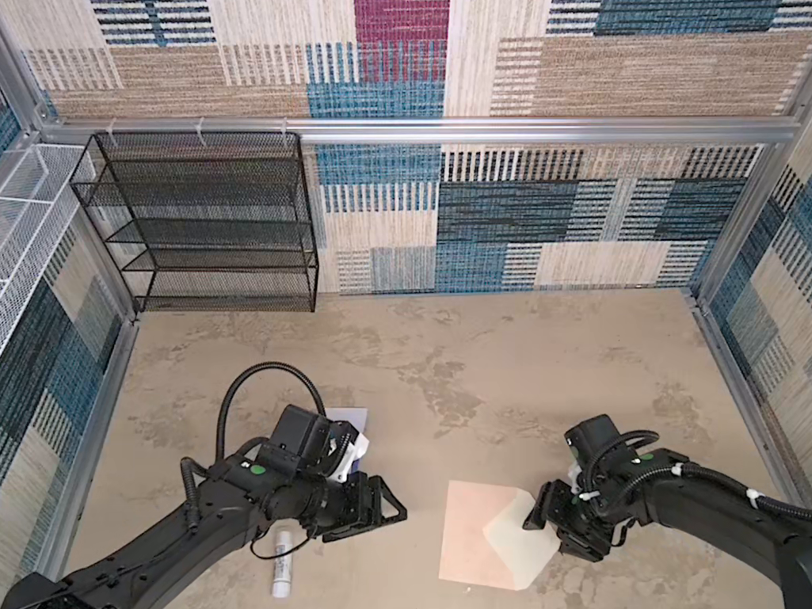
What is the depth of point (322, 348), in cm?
116.0
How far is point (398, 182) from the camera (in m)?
1.069
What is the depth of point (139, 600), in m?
0.462
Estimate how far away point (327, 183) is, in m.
1.065
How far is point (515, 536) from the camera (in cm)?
90.7
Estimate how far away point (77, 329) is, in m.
1.078
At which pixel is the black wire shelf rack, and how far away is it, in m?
(193, 220), 1.117 m
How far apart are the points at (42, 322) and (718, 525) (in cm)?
99.4
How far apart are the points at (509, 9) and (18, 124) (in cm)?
75.1
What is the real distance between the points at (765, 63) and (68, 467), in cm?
129.8
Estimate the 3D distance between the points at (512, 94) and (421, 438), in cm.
57.2
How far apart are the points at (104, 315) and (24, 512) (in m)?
0.416
